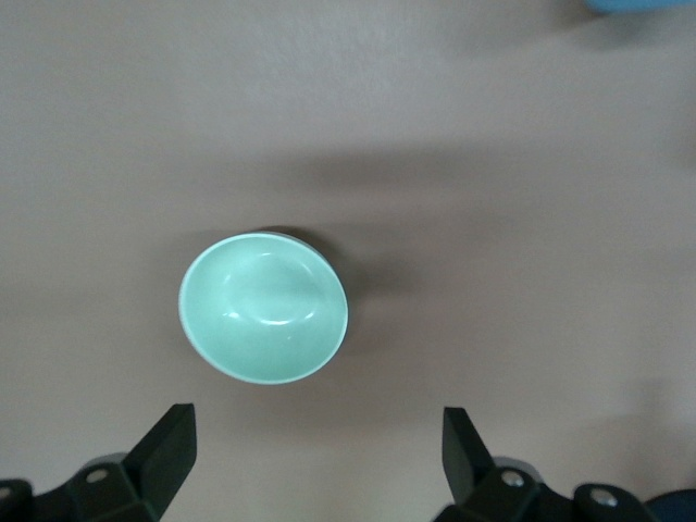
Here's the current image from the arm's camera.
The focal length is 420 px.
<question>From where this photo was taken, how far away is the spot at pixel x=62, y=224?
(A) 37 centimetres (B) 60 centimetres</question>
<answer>(A)</answer>
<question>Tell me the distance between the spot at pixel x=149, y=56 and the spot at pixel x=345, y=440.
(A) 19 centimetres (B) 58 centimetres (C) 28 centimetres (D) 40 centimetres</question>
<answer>(D)</answer>
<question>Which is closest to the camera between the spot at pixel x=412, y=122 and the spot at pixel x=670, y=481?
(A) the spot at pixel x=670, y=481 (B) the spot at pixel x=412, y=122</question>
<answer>(B)</answer>
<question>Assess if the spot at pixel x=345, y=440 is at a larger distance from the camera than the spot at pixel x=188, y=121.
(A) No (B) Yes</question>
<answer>(B)</answer>
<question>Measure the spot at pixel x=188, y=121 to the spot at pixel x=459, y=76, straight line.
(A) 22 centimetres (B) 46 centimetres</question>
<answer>(A)</answer>
